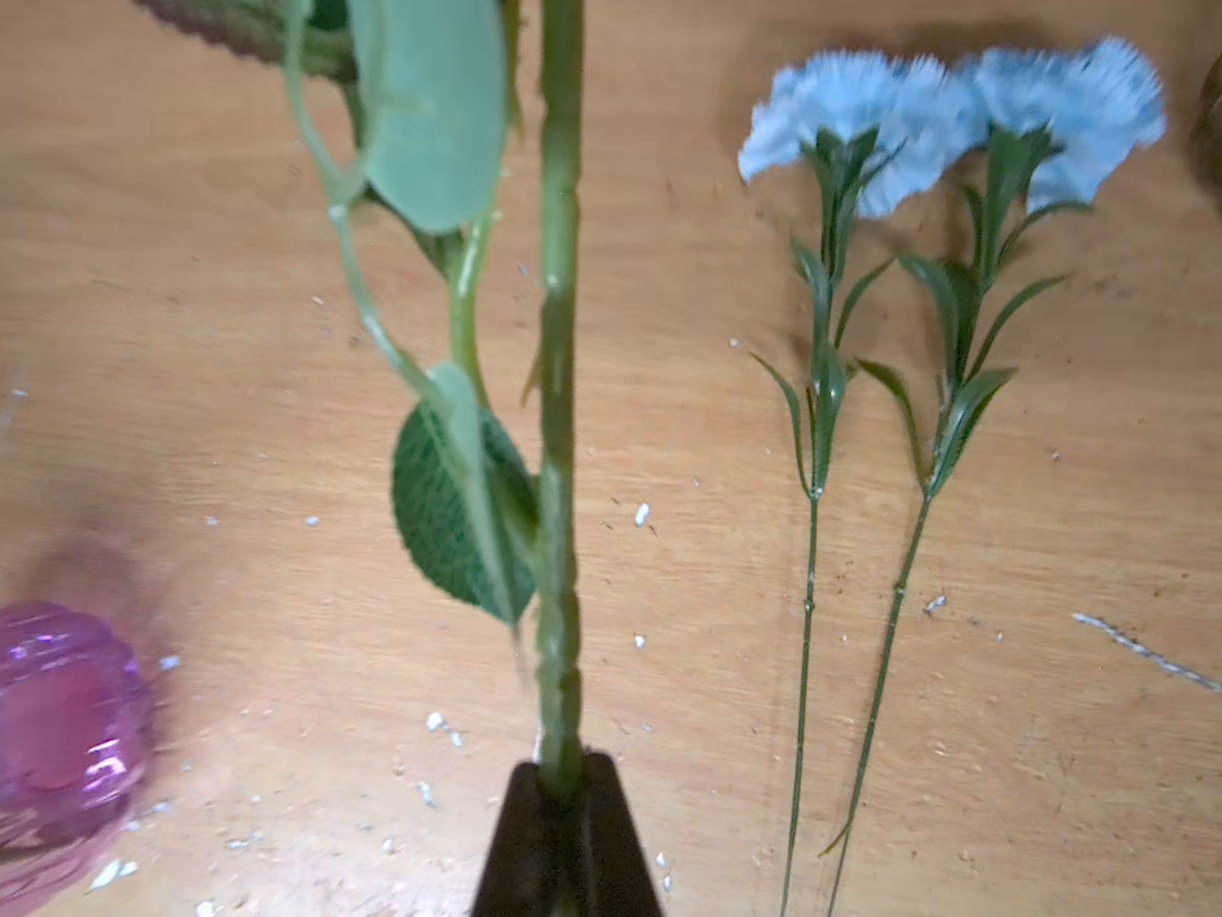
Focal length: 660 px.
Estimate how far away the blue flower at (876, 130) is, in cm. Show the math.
Actual size ≈ 7.1 cm
Edges: (769, 98), (960, 156)
Apparent size = √((960 − 769)² + (156 − 98)²) = 200 px
Distance from the camera = focal length × actual size ÷ apparent size = 660 × 7.1 ÷ 200 = 23.4 cm
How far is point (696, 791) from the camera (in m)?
0.245
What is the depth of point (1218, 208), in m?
0.248
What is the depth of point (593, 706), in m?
0.255
